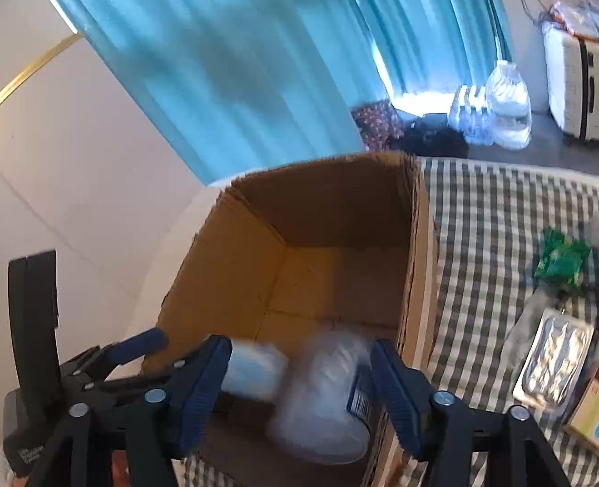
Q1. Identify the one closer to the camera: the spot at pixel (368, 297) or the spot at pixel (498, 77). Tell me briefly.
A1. Going with the spot at pixel (368, 297).

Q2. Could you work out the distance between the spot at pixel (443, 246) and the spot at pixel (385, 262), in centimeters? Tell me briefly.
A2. Looks like 7.4 centimetres.

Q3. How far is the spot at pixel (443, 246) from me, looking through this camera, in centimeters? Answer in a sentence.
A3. I'd say 30.6 centimetres.

